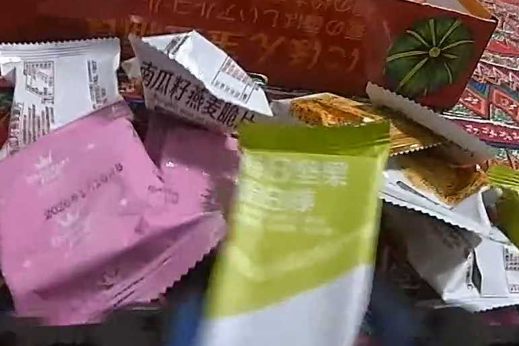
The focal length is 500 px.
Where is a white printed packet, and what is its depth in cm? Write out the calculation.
Pixel: (189, 80)
Opposite edges: (136, 58), (269, 102)
Size in pixels = √((269 - 136)² + (102 - 58)²) = 140 px
Actual size ≈ 5.4 cm
Distance = focal length · actual size / size in pixels = 500 · 5.4 / 140 = 19.3 cm
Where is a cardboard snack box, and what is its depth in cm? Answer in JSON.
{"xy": [309, 34], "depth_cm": 26.9}
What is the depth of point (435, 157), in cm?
22.3
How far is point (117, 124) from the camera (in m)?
0.172
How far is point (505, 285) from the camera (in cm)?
17.3
